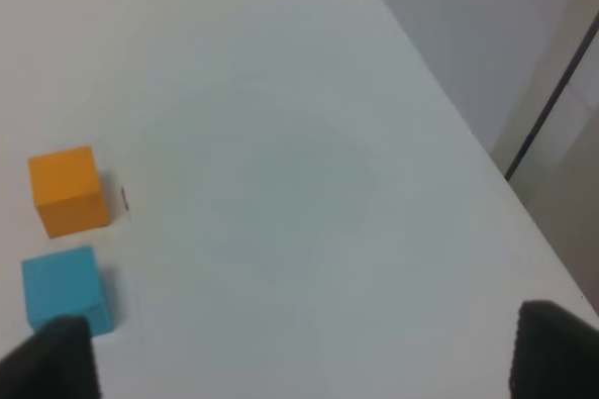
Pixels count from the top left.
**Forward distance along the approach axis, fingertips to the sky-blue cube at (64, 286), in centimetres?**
20.0

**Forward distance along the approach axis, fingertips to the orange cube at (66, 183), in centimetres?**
26.3

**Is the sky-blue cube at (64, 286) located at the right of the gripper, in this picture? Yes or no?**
no

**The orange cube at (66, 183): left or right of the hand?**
left

